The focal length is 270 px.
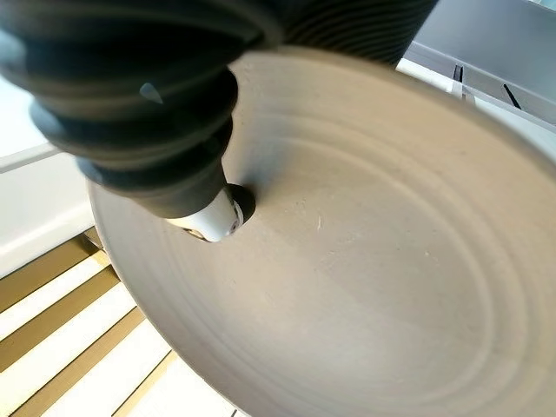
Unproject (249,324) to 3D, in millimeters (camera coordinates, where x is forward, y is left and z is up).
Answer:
(173, 9, -65)

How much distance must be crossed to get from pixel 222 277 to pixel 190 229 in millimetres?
69

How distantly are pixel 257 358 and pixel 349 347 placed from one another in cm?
7.1

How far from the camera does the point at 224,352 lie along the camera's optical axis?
0.191 m

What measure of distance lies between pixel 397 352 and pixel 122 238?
148 millimetres

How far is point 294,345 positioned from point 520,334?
108 millimetres

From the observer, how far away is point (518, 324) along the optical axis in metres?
0.081

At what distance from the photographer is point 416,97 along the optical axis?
0.060m

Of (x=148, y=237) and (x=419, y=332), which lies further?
(x=148, y=237)

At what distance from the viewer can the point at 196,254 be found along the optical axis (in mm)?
155

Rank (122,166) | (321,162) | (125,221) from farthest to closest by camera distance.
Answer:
(125,221), (321,162), (122,166)

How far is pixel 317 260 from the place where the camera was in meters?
0.122

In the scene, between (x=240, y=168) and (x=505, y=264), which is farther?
(x=240, y=168)

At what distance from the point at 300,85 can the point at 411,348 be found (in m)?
0.111

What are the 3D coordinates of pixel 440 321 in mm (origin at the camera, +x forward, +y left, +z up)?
(101, -64, -37)

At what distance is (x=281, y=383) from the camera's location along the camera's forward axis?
0.182 metres

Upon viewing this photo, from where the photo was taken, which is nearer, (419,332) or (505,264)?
(505,264)

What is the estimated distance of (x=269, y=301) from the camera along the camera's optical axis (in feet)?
0.500

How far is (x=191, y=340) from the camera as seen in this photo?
7.50 inches

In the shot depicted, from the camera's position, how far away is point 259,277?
0.146 m

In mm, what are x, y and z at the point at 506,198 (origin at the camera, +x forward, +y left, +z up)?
(63, -56, 5)

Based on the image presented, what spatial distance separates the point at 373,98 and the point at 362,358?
12.2 centimetres

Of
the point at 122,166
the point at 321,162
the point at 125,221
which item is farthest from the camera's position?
the point at 125,221
